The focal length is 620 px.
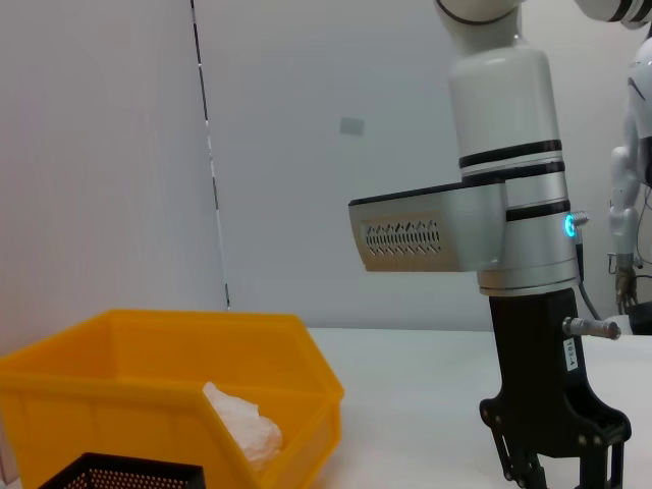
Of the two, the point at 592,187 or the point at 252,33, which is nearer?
the point at 252,33

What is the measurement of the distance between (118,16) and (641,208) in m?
1.854

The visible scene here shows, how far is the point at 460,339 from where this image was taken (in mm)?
730

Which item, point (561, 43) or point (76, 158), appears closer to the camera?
point (76, 158)

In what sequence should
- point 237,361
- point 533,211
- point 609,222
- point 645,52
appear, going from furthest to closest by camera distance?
1. point 609,222
2. point 645,52
3. point 237,361
4. point 533,211

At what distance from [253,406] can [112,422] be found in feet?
0.374

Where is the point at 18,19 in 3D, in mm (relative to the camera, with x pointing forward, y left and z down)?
(532, 255, -194)

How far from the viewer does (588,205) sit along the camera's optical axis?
2.228m

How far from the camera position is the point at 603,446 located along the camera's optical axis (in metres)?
0.335

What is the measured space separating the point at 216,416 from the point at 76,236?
1.004ft

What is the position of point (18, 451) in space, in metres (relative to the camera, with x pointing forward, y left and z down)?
(0.438, 0.210, 0.143)

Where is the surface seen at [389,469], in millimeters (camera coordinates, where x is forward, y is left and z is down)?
(475, -54, 169)

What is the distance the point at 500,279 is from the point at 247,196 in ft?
1.724

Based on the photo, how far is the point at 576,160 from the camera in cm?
221.5

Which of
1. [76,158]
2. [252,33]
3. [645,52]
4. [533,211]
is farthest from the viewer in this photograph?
[645,52]

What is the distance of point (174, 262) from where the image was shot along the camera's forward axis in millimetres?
747

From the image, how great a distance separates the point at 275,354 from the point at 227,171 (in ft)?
1.328

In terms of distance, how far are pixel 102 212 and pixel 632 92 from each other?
1.736m

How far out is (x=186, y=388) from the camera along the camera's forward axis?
36.1 cm

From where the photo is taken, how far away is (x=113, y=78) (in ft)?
2.133

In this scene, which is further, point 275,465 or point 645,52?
point 645,52

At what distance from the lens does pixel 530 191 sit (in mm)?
340

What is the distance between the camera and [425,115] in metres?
0.741
